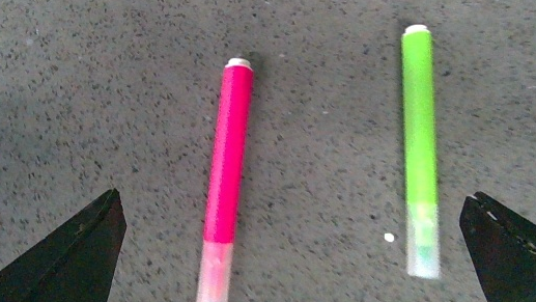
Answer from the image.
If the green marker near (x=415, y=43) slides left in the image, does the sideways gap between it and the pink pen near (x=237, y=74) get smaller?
yes
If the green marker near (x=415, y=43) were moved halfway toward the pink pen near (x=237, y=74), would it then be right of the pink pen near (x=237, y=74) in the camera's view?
yes
